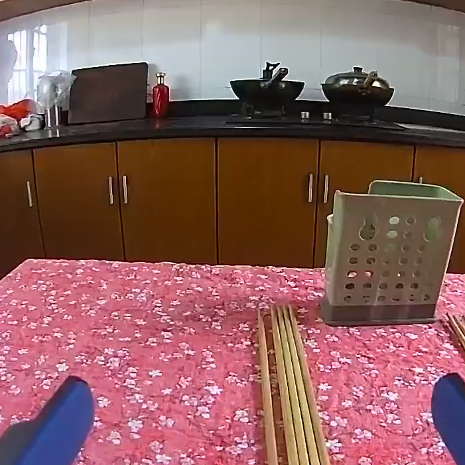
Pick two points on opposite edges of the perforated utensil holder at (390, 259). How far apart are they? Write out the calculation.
True size ≈ 15.6 cm
Edges: (384, 324), (398, 181)
Apparent size = √((398 − 384)² + (324 − 181)²) = 144 px
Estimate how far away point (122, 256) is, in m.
1.60
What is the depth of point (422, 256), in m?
0.40
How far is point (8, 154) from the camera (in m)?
1.41
